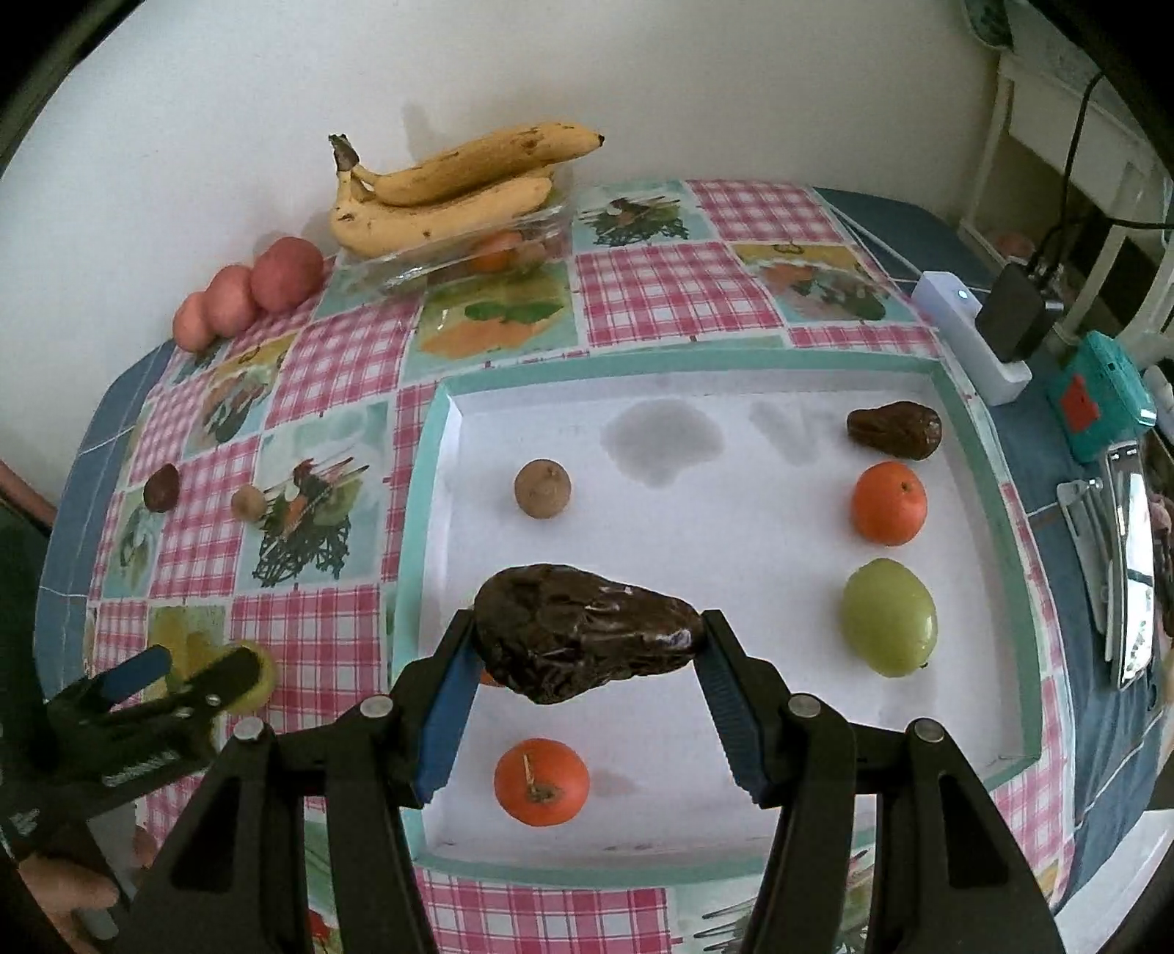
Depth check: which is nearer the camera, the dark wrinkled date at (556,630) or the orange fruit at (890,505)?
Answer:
dark wrinkled date
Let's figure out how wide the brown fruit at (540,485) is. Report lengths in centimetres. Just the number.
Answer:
2.5
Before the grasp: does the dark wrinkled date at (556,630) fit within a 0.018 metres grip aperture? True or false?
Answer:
False.
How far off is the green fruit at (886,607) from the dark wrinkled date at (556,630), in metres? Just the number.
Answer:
0.131
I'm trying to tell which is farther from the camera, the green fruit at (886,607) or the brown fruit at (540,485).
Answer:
brown fruit
